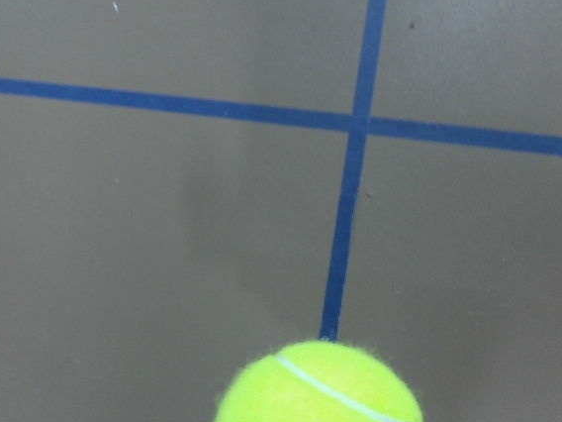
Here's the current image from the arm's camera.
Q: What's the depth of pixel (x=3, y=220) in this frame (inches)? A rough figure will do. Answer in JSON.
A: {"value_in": 12}
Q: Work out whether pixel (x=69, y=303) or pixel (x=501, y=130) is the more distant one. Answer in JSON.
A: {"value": "pixel (x=69, y=303)"}
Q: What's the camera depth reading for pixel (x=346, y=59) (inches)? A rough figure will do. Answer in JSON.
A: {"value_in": 10}
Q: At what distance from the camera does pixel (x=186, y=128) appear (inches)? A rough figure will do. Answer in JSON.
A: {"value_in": 11}
